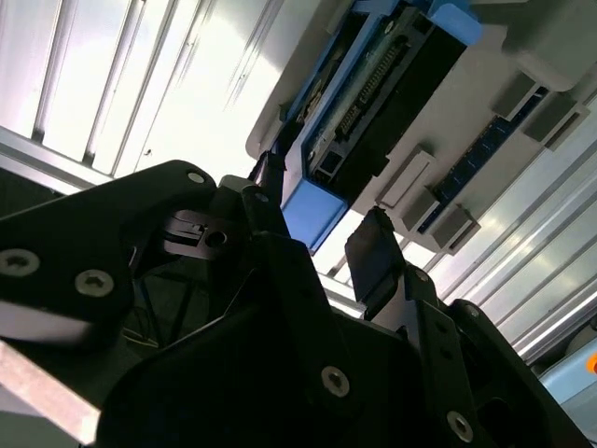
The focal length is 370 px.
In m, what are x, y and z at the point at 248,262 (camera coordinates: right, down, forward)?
(-0.012, 0.010, 0.094)

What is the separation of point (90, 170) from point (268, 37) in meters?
0.180

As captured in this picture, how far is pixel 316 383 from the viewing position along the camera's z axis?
61mm

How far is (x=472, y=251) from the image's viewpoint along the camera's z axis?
14.09 inches

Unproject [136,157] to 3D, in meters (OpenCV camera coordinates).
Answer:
(-0.132, -0.054, 0.304)

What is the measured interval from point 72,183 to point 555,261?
45.8 centimetres

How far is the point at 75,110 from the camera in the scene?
0.283 meters

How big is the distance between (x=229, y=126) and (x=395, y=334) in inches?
9.31

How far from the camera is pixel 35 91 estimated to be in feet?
0.902

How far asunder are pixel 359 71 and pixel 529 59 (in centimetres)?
6.2

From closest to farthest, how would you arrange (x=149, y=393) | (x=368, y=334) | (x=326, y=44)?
(x=149, y=393) < (x=368, y=334) < (x=326, y=44)

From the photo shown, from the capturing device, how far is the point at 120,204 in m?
0.082

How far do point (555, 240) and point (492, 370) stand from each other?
0.322 m

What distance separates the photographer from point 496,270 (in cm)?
37.0

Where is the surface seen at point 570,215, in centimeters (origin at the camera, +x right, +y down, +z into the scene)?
(25.4, -0.7, 33.9)

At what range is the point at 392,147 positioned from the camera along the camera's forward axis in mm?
140

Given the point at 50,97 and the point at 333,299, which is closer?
the point at 50,97

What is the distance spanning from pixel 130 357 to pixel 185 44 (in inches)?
9.95

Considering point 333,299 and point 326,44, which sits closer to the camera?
point 326,44

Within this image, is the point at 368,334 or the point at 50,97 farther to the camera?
the point at 50,97

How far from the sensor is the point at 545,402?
0.290ft

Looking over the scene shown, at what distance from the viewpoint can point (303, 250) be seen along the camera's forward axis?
93 mm

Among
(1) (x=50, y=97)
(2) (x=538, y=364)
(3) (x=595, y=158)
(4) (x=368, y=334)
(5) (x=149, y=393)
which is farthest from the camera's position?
(2) (x=538, y=364)
